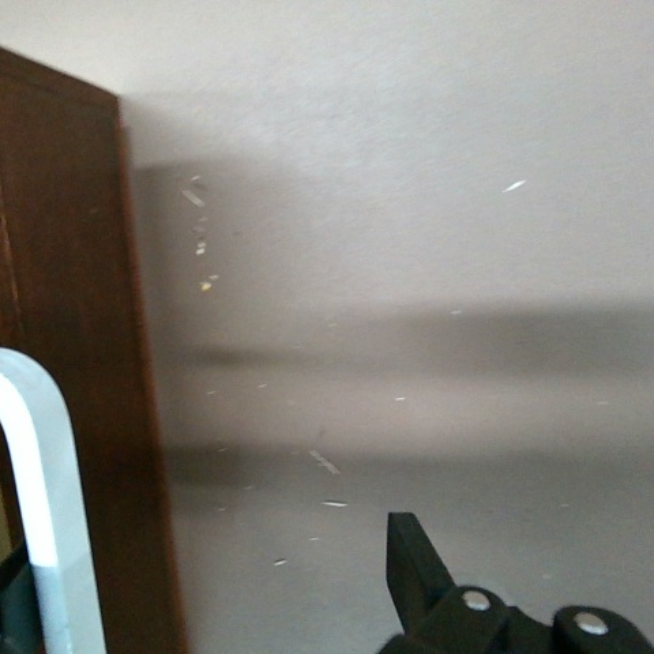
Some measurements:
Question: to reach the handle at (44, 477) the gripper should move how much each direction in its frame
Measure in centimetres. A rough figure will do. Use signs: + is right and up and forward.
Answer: (-4, +3, -4)

